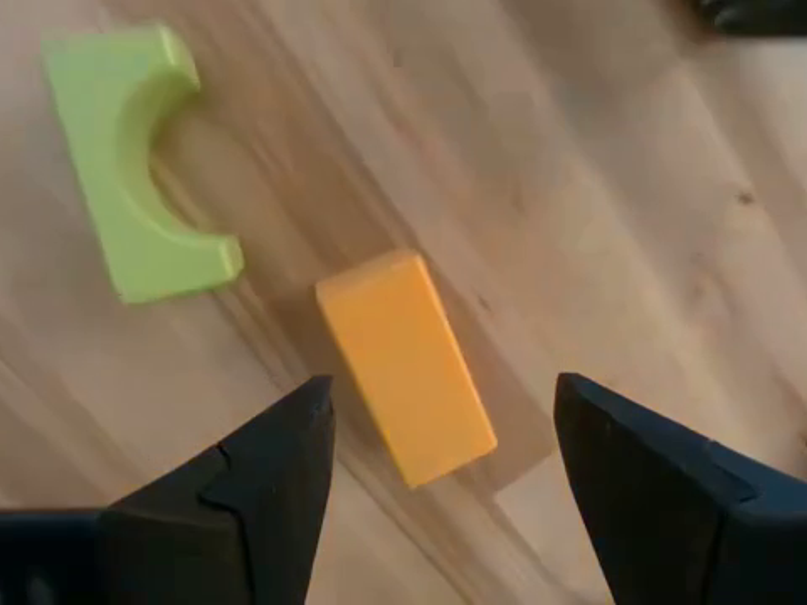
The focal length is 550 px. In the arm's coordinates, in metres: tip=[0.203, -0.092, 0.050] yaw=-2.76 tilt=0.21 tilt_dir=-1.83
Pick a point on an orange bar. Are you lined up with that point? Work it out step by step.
Orange bar: pixel (404, 365)
Where the gripper would land: (426, 353)
Gap right in the image ≈ -0.006 m
Gap up in the image ≈ -0.003 m
Image right, in the arm's axes = (cos(yaw), sin(yaw)) = (cos(-2.76), sin(-2.76)) = (-0.928, -0.372)
Image up, in the arm's axes = (-sin(yaw), cos(yaw)) = (0.372, -0.928)
Move = gap right · image right + gap up · image up = -0.006 · (-0.928, -0.372) + (-0.003) · (0.372, -0.928) = (0.004, 0.005) m
New position = tip + move = (0.203, -0.092) + (0.004, 0.005) = (0.207, -0.087) m
Distance to move = √(0.004² + 0.005²) = 0.006 m
Lined up (within 0.02 m)? 0.006 < 0.02, so yes
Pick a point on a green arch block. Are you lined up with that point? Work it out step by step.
Green arch block: pixel (140, 165)
Where the gripper would land: (426, 353)
Gap right in the image ≈ -0.070 m
Gap up in the image ≈ 0.046 m
Image right, in the arm's axes = (cos(yaw), sin(yaw)) = (cos(-2.76), sin(-2.76)) = (-0.928, -0.372)
Image up, in the arm's axes = (-sin(yaw), cos(yaw)) = (0.372, -0.928)
Move = gap right · image right + gap up · image up = -0.070 · (-0.928, -0.372) + 0.046 · (0.372, -0.928) = (0.082, -0.017) m
New position = tip + move = (0.203, -0.092) + (0.082, -0.017) = (0.285, -0.109) m
Distance to move = √(0.082² + (-0.017)²) = 0.084 m
Lined up (within 0.02 m)? 0.084 ≥ 0.02, so no
